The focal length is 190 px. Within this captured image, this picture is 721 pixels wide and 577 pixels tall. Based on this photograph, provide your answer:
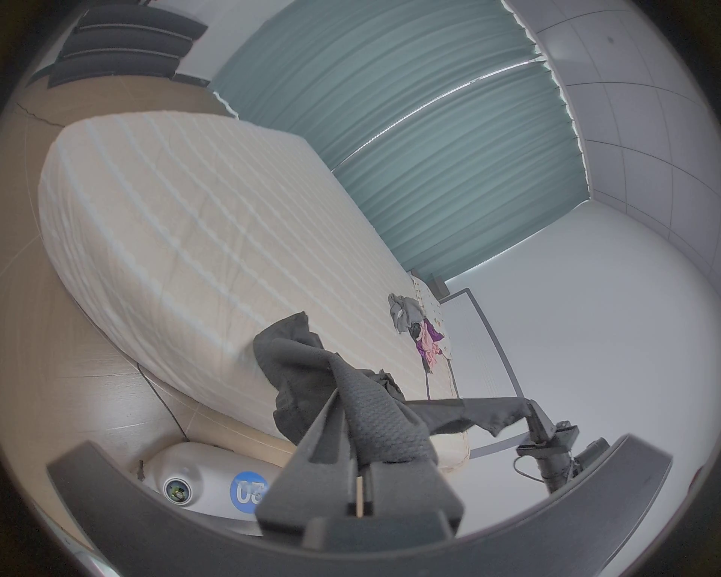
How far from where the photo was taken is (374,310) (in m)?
0.778

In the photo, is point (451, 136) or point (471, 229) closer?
point (451, 136)

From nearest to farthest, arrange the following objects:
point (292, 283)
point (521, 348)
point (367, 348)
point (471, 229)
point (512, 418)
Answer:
point (512, 418)
point (292, 283)
point (367, 348)
point (521, 348)
point (471, 229)

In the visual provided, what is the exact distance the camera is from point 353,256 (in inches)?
34.05

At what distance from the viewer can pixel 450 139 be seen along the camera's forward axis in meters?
1.340

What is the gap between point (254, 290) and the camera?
347 mm

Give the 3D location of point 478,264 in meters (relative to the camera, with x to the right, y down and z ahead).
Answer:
(1.365, -0.277, 2.024)

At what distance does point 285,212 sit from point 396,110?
1526 millimetres

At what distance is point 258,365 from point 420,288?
1592 mm

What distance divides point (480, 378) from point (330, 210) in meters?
1.473

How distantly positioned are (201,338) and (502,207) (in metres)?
2.370

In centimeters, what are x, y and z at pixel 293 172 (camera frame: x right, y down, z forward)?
(-29.2, -51.0, 75.0)

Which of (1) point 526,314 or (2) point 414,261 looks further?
(2) point 414,261

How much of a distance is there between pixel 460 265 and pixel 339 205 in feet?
5.407

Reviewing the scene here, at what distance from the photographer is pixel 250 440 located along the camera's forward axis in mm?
484

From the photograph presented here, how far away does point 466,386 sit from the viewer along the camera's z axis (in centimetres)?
121.7

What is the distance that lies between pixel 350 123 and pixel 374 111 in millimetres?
228

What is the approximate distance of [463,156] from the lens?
4.612ft

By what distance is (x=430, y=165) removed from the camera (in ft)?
4.934

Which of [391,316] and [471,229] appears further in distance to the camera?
[471,229]

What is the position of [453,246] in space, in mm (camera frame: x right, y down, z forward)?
(1015, -456, 1960)

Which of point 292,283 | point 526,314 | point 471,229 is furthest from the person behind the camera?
point 471,229

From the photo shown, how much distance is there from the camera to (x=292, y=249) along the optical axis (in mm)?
506
